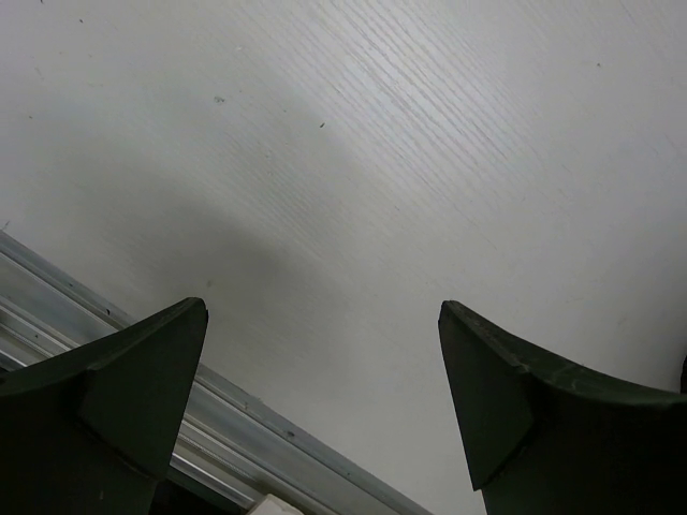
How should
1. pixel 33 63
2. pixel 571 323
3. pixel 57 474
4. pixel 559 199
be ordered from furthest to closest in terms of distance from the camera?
pixel 571 323 > pixel 559 199 > pixel 33 63 > pixel 57 474

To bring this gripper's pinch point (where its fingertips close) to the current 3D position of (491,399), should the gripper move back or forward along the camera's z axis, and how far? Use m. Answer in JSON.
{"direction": "back", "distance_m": 0.050}

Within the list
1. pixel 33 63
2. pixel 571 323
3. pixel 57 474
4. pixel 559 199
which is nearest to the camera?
pixel 57 474

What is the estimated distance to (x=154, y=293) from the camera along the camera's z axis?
9.91 inches

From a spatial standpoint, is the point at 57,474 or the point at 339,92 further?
the point at 339,92

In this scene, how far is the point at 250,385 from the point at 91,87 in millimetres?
196

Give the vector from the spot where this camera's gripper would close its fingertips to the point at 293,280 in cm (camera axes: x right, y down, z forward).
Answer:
(-2.0, -0.5, 10.9)

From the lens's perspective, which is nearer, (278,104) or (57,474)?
(57,474)

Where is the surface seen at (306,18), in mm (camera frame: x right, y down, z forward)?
(-15, -127, 218)

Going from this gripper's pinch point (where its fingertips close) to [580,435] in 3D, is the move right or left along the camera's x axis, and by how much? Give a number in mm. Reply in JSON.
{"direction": "right", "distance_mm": 42}

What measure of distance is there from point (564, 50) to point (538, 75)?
0.019 meters

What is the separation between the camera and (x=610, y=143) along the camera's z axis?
256 mm

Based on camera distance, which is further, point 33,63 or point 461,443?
point 461,443

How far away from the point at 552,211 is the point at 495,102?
7.9 cm

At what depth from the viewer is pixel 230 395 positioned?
0.277 metres

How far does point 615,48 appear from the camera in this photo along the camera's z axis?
0.787 feet

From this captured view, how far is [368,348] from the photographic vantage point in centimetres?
27.8

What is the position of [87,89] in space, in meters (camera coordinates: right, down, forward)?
(-0.129, -0.090, 0.217)

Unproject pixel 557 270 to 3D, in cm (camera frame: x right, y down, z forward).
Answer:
(14.7, 0.6, 27.7)

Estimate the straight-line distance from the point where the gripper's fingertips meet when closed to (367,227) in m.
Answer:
0.114

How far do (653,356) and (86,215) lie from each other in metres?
0.391

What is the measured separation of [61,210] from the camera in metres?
0.233

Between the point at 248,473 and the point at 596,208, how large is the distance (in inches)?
11.65

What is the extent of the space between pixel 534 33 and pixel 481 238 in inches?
4.67

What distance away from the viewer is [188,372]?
0.442 ft

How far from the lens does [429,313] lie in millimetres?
275

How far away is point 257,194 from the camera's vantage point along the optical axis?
0.793 feet
